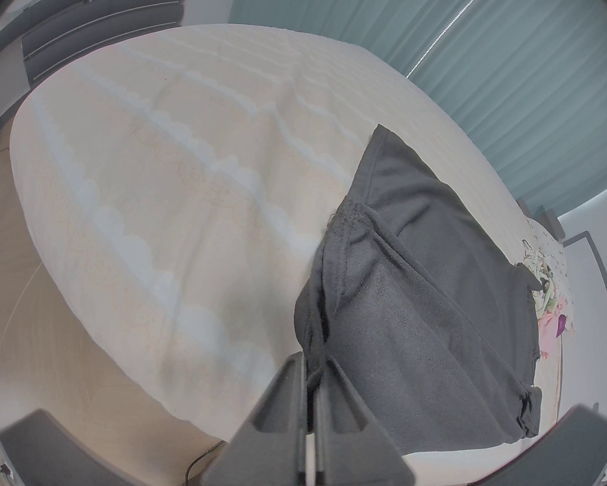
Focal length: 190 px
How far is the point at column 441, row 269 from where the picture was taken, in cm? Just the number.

15.6

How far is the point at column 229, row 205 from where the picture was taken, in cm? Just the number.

11.1

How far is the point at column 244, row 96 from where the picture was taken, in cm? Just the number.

16.8

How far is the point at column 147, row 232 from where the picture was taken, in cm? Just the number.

9.0

